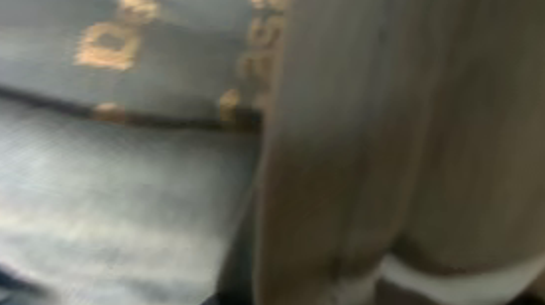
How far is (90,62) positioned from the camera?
92mm

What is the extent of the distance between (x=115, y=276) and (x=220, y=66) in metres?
0.040

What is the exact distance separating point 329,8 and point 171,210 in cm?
3.8

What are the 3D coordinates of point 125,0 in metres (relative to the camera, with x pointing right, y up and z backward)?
(-0.020, 0.022, -0.094)

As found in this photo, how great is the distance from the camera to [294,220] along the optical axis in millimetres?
88

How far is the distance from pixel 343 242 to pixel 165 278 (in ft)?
0.108

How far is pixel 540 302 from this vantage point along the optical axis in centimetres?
8.6

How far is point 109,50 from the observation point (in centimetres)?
9.2

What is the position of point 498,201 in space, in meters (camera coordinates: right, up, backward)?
(0.030, -0.006, -0.082)

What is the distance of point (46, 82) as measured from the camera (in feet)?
0.310

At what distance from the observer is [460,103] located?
0.255 feet

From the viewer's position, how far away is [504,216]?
83 millimetres

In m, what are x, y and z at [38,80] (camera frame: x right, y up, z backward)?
(-0.032, 0.010, -0.095)

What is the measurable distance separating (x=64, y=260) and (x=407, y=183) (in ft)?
0.182

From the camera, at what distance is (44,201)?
10.0cm

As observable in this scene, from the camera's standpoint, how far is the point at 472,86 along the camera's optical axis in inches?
3.01

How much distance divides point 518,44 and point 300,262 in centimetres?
4.1

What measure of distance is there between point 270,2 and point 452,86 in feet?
0.089
